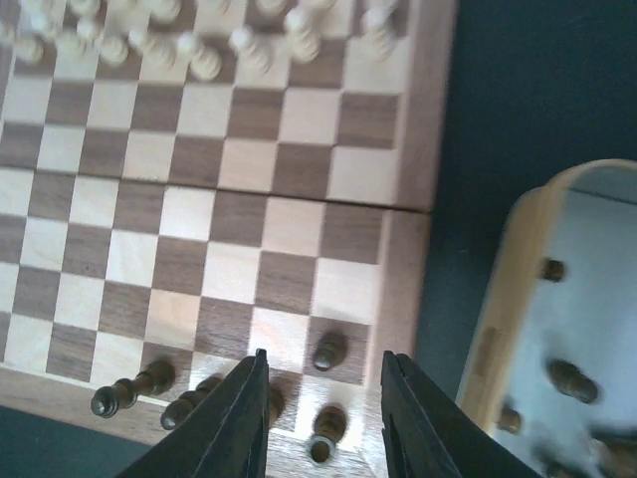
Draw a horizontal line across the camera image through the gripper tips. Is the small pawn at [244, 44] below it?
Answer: no
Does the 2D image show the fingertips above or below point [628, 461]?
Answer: above
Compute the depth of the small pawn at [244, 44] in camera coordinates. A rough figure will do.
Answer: 190mm
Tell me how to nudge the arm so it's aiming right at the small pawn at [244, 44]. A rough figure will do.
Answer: left: 40mm, up: 75mm
